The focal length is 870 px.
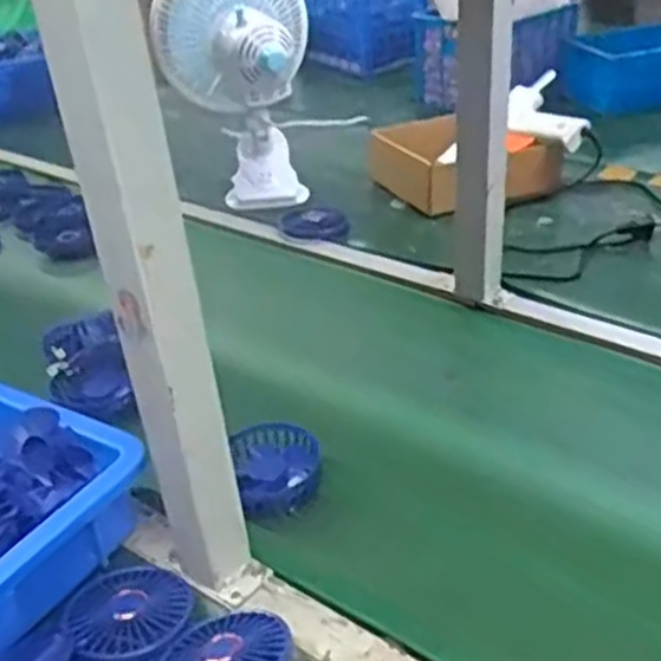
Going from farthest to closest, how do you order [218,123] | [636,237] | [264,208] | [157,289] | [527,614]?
[218,123]
[264,208]
[636,237]
[527,614]
[157,289]

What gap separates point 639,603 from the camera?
68.7 cm

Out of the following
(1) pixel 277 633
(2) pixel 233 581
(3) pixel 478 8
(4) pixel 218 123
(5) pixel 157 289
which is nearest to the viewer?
(5) pixel 157 289

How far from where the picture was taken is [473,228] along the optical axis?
0.90 m

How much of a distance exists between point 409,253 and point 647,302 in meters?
0.27

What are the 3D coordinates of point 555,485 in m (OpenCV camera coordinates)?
(0.195, 0.135, 0.748)

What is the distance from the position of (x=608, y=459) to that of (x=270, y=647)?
1.155 feet

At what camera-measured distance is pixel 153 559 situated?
66.6cm

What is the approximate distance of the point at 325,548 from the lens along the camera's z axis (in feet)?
2.28

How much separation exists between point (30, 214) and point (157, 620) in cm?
77.0

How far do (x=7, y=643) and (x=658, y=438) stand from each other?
535mm

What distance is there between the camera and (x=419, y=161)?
1104 mm

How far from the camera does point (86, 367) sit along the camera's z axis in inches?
34.07

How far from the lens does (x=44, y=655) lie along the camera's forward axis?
22.45 inches

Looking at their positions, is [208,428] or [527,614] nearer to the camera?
[208,428]

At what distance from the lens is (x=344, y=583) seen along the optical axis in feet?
2.24

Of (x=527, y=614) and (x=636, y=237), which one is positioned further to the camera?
(x=636, y=237)

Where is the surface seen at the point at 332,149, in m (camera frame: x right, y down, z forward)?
(0.004, -0.266, 1.272)

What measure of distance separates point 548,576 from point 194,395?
34.1 centimetres

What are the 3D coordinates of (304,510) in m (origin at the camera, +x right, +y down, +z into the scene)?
(-0.021, 0.146, 0.709)

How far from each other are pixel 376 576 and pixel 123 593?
19.7 centimetres

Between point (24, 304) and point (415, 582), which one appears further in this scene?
point (24, 304)

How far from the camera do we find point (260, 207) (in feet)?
3.81
